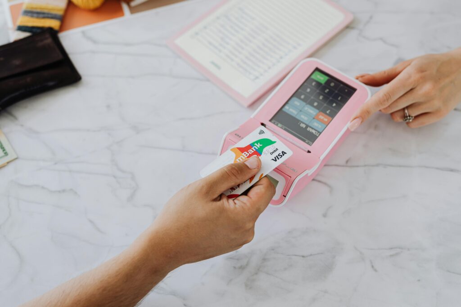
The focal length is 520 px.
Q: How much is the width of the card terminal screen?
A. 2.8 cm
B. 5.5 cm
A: B.
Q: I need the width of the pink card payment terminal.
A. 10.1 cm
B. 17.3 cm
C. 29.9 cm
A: A.
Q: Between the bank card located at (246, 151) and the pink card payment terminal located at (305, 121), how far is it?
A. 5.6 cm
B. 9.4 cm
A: B.
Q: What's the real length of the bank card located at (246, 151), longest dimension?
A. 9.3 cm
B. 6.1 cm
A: A.
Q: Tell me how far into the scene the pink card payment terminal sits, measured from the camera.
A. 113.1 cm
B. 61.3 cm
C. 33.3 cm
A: B.
